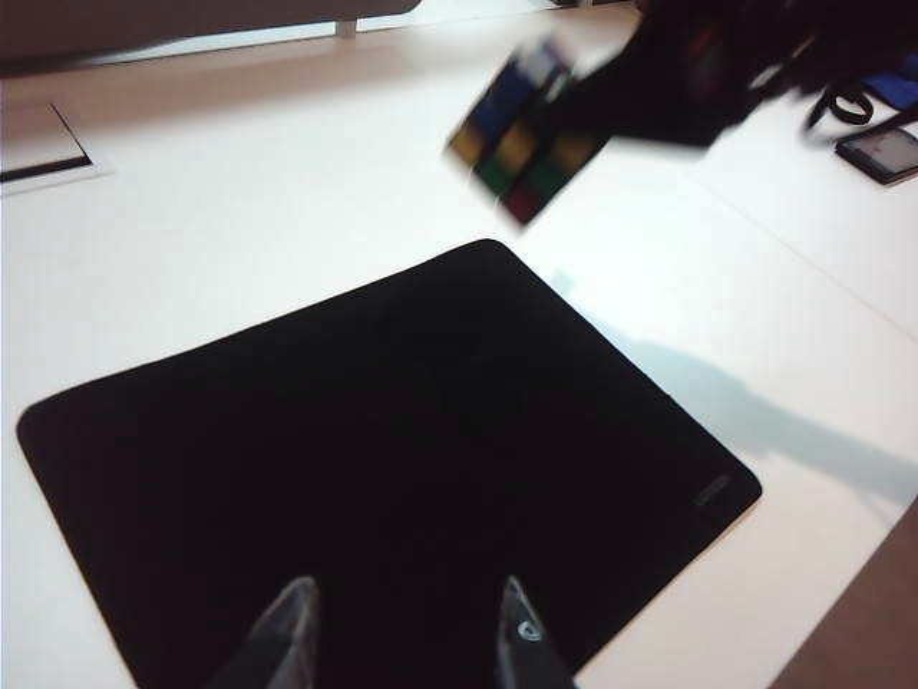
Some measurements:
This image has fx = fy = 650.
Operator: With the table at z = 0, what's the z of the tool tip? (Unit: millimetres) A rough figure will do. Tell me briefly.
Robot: The drop is 248 mm.
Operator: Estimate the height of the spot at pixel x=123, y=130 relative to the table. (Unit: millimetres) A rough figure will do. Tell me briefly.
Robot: Its height is 0 mm.
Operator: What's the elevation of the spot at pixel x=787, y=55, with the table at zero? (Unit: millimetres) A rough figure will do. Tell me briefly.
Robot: Its height is 257 mm.
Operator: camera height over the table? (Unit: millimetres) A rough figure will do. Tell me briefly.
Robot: The camera is at 344 mm.
